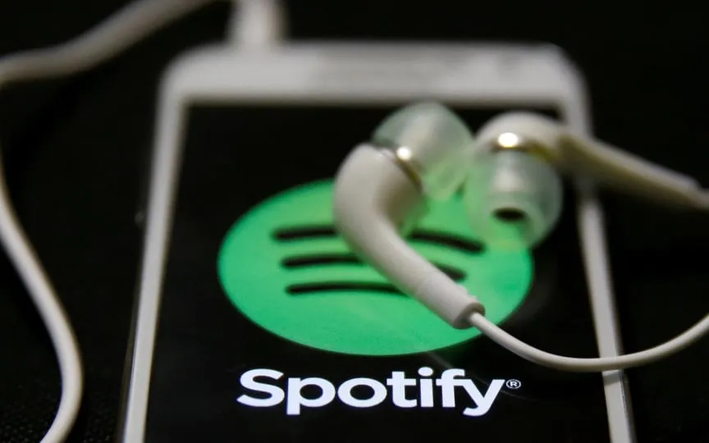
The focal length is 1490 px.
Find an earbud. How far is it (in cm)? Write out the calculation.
Pixel: (402, 198)
Edges: (400, 110), (413, 297)
Size in the image = √((413 − 400)² + (297 − 110)²) = 187 px
Actual size ≈ 2.4 cm
Distance from the camera = focal length × actual size ÷ size in the image = 1490 × 2.4 ÷ 187 = 19.1 cm
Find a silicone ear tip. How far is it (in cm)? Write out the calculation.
Pixel: (430, 144)
Edges: (397, 110), (463, 180)
Size in the image = √((463 − 397)² + (180 − 110)²) = 96 px
Actual size ≈ 1.3 cm
Distance from the camera = focal length × actual size ÷ size in the image = 1490 × 1.3 ÷ 96 = 20.2 cm
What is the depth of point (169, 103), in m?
0.217
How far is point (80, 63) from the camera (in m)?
0.228
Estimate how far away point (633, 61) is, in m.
0.234
